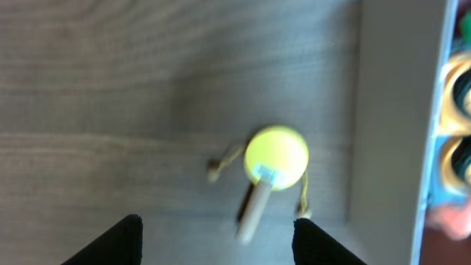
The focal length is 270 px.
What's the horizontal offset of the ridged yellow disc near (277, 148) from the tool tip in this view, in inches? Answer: 1.8 to the right
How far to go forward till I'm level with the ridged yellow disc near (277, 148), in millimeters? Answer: 118
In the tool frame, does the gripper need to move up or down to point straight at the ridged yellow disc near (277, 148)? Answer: down
